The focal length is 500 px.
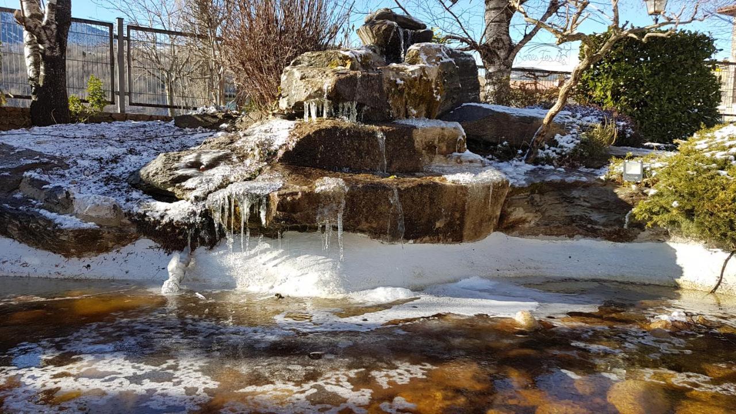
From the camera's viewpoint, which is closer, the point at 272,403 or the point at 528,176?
the point at 272,403

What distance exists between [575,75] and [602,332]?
3760mm

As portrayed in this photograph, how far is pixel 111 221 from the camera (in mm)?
4820

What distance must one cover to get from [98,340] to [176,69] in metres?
13.4

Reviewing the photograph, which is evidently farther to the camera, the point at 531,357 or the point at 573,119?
the point at 573,119

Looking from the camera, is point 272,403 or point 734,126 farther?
point 734,126

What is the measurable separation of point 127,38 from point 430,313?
8566mm

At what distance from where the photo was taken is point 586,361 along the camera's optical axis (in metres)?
3.09

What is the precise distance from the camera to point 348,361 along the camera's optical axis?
9.80 feet

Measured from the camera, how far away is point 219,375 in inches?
109

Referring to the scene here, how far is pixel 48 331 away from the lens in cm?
336

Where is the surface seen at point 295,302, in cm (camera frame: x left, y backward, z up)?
(61, -421, -80)

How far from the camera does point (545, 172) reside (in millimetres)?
5875

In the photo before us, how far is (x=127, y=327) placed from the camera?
348 cm

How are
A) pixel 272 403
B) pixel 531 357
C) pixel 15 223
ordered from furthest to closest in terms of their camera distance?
1. pixel 15 223
2. pixel 531 357
3. pixel 272 403

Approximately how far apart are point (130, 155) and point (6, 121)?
11.8 ft

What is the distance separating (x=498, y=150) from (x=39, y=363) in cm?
575

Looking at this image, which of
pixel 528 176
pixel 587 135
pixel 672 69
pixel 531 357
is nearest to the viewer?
pixel 531 357

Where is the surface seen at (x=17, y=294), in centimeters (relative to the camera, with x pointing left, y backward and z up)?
(294, -419, -74)

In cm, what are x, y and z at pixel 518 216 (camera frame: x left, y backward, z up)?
(-165, -545, -10)

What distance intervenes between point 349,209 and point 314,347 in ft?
5.22

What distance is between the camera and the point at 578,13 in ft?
19.4

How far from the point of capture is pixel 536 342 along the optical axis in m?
3.40
